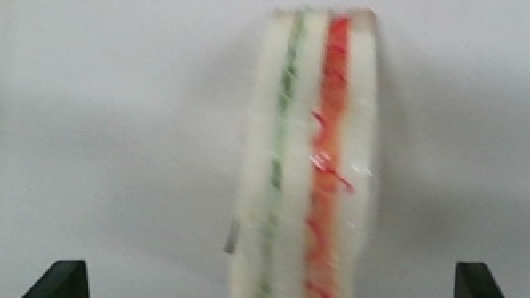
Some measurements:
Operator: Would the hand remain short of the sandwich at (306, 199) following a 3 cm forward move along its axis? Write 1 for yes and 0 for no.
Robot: 1
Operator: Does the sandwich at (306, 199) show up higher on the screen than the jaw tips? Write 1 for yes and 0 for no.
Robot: 1
